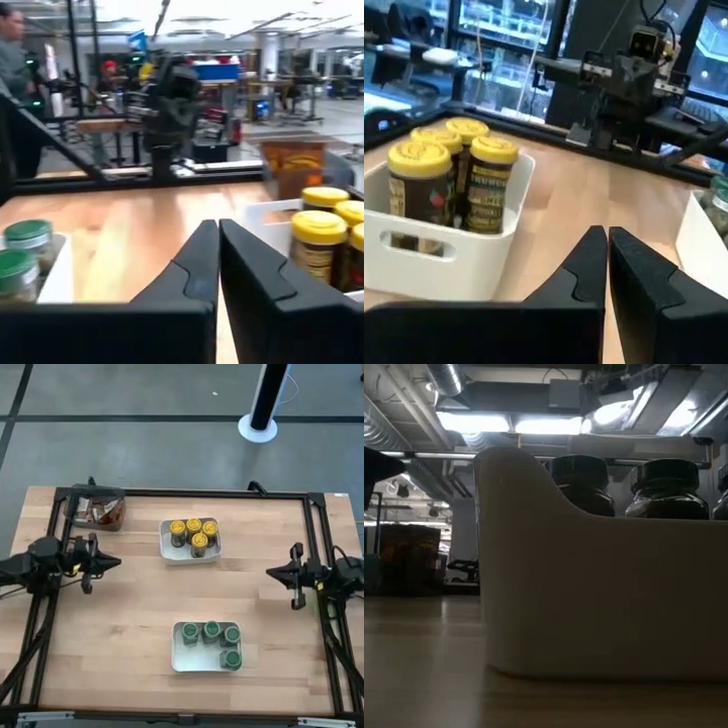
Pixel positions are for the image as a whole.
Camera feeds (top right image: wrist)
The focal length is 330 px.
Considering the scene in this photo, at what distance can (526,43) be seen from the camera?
131.74 inches

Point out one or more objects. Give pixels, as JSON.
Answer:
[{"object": "yellow jars", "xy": [454, 172]}]

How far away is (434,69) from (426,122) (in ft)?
4.998

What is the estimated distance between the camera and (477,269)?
10.49 inches

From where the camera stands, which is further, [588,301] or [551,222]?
[551,222]

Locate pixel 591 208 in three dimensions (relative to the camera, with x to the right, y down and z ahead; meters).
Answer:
(0.072, 0.042, 0.506)

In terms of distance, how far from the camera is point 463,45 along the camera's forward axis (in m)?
3.423

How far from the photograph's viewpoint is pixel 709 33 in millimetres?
3237

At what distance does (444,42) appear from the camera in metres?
3.434

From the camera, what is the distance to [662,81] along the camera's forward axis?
530 mm

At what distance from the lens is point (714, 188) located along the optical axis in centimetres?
38.3

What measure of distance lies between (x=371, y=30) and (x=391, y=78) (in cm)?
84.5

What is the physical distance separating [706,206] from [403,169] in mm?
339

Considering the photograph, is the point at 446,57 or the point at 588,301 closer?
the point at 588,301

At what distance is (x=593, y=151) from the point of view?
735 millimetres

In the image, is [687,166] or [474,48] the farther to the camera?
[474,48]

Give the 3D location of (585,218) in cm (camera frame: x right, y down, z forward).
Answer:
(5.7, 5.2, 47.4)

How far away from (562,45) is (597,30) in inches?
14.32
